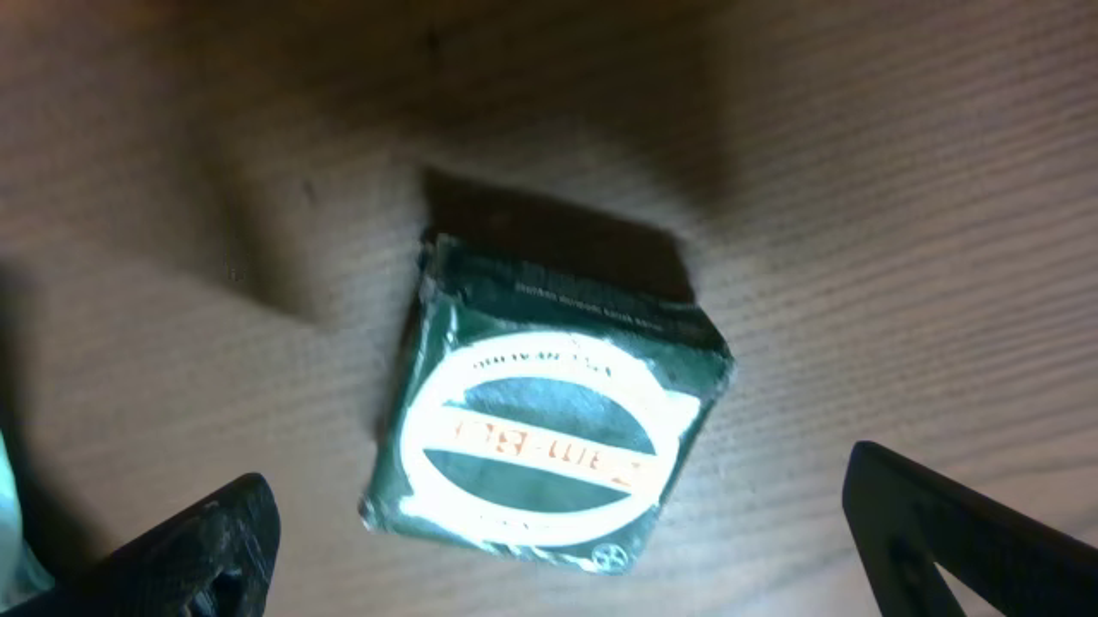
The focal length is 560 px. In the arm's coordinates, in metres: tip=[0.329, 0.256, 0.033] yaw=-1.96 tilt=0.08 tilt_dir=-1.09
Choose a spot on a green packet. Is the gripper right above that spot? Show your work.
Green packet: pixel (570, 371)
Spot straight below the gripper: (539, 456)
Offset right in the picture ≈ 0.007 m
Offset up in the picture ≈ 0.018 m
Picture right, in the arm's axes = (cos(yaw), sin(yaw)) = (cos(-1.96), sin(-1.96)) = (-0.379, -0.925)
Picture up, in the arm's axes = (-sin(yaw), cos(yaw)) = (0.925, -0.379)
Move = offset right × picture right + offset up × picture up = 0.007 × (-0.379, -0.925) + 0.018 × (0.925, -0.379) = (0.014, -0.013) m
New position = tip + move = (0.329, 0.256) + (0.014, -0.013) = (0.343, 0.243) m
Length of the move = √(0.014² + (-0.013)²) = 0.019 m
Lined up (within 0.02 m)? 0.019 < 0.02, so yes
